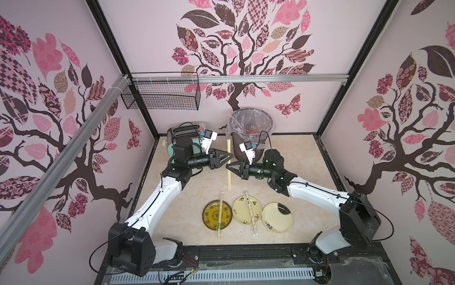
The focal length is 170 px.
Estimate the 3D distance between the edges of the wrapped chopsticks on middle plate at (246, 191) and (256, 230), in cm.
19.9
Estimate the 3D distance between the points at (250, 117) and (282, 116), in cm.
29.1
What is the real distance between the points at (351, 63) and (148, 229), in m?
1.170
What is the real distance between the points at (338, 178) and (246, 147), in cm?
74.4
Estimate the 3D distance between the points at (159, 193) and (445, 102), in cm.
92.5
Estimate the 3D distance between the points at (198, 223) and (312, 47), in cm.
103.8
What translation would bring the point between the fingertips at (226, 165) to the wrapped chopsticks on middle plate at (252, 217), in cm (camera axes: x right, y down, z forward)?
12.8, 26.4, 12.1
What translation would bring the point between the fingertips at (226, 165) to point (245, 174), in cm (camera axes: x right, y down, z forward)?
7.5, 2.7, -6.1
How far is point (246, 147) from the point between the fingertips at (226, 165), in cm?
12.1
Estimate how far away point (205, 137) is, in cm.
65.2
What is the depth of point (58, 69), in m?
0.564
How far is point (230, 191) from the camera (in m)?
0.955
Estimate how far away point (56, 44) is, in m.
0.558
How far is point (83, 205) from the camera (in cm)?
65.6
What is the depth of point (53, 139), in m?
0.546
